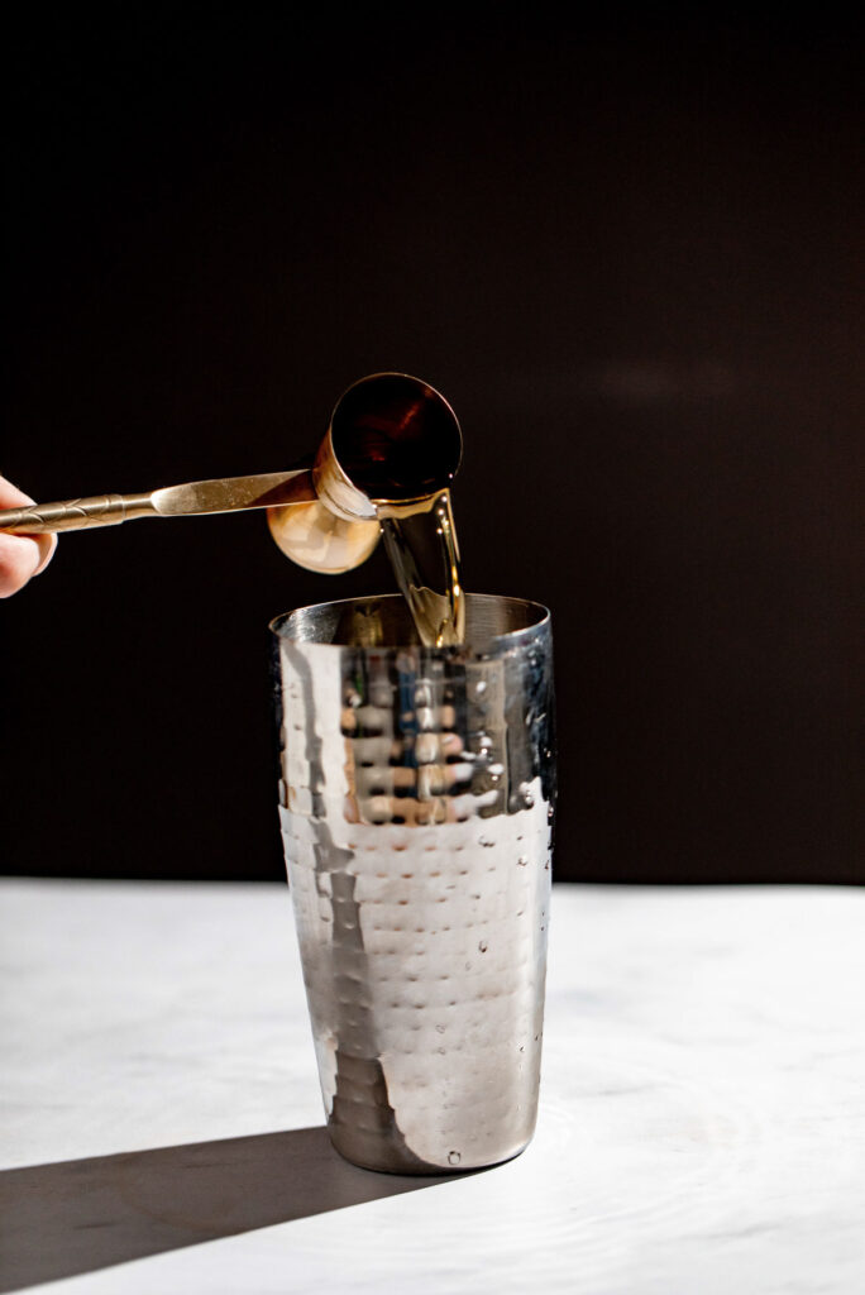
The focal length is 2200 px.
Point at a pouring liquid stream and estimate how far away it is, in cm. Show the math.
Location: (426, 564)
Endpoints: (412, 500), (445, 646)
Size in pixels = √((445 - 412)² + (646 - 500)²) = 150 px
True size ≈ 4.6 cm
Distance = focal length × true size / size in pixels = 2200 × 4.6 / 150 = 67.5 cm
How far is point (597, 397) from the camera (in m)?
0.832
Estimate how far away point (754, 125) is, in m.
0.805
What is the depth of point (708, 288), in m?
0.818
